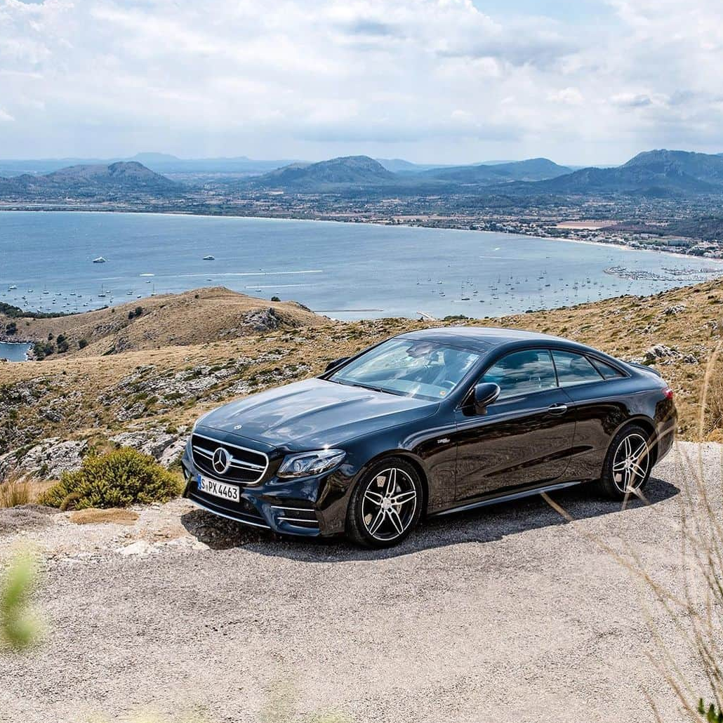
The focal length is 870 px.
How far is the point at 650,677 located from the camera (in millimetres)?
4917

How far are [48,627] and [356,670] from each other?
1912 mm

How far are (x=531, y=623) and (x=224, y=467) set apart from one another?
8.77 ft

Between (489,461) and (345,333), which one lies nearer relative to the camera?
(489,461)

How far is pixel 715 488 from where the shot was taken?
9.25m

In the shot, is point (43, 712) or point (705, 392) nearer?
point (705, 392)

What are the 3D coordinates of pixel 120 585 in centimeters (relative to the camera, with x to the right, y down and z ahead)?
(-166, 154, 595)

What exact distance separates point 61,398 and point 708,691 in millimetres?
48125

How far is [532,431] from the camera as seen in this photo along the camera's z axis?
7.70 metres

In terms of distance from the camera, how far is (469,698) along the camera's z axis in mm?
4593

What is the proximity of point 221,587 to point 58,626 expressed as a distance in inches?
44.1

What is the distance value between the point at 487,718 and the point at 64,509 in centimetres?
506

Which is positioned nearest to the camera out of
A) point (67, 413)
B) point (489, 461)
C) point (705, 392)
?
point (705, 392)

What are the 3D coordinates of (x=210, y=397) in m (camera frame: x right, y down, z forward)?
(-7.06, 1.69, 40.41)

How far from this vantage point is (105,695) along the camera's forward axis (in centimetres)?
446

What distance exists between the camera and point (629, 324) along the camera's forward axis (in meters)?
35.5

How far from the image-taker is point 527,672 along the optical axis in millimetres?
4906

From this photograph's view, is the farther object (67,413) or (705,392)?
(67,413)

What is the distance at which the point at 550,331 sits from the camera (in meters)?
41.2

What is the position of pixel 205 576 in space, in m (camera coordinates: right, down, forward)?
(-1.11, 1.53, 6.14)

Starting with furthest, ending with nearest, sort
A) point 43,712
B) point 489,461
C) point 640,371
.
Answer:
point 640,371, point 489,461, point 43,712

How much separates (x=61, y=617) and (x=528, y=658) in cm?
287

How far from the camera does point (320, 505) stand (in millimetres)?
6525
